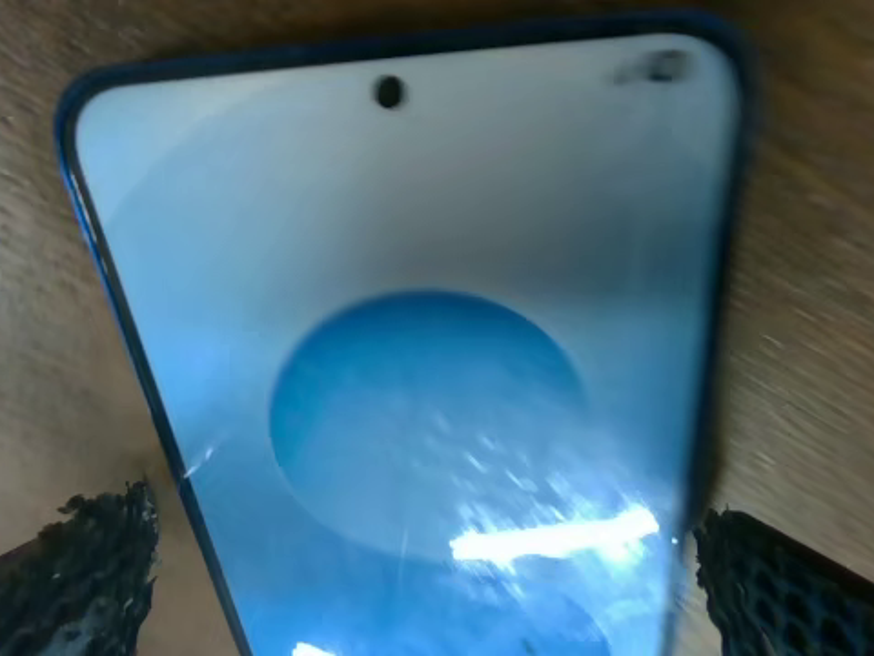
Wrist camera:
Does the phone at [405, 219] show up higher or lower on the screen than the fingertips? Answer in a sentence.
The phone at [405, 219] is higher in the image.

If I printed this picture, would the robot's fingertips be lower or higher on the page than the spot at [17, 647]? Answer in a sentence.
The robot's fingertips are higher in the picture.

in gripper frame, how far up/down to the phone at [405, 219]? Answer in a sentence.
The gripper should go 0.05 m up.

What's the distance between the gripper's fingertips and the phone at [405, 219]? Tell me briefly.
My estimate: 0.05 m.

